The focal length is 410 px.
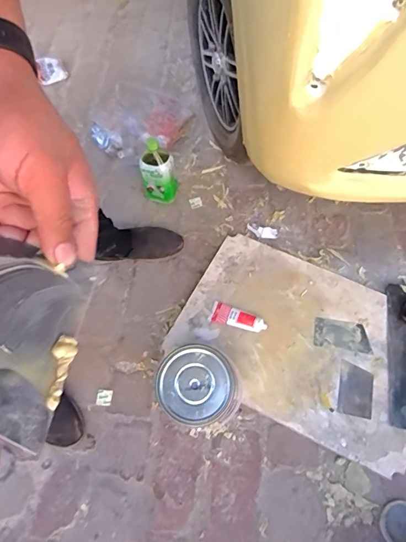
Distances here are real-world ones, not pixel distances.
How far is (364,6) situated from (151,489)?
3.089 feet

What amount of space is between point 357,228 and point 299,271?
23.4cm

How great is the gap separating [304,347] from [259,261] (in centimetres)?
25.2

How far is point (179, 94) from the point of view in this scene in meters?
1.419

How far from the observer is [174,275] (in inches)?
42.84

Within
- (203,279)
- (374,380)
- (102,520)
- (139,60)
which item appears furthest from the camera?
(139,60)

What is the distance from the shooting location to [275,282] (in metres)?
1.038

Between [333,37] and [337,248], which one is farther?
[337,248]

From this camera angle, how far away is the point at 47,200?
0.247m

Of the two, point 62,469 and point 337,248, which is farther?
point 337,248

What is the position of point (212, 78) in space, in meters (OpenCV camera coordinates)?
(0.028, -0.559, 1.175)

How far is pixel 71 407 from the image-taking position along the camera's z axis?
2.987 feet

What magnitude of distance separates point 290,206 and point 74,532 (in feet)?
3.082

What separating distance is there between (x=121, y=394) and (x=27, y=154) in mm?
797

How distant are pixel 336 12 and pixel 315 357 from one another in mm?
678

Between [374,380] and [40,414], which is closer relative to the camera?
[40,414]

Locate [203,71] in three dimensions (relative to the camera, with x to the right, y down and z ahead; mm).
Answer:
(1, -603, 1227)

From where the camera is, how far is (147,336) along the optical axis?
1005mm

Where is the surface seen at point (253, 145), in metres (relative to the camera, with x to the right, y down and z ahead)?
(0.107, -0.265, 0.862)

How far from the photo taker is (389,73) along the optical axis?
626 millimetres

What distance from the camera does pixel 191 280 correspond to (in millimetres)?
1079

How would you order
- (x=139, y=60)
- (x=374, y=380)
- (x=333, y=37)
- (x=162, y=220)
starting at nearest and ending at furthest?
(x=333, y=37), (x=374, y=380), (x=162, y=220), (x=139, y=60)

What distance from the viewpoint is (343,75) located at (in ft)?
2.122
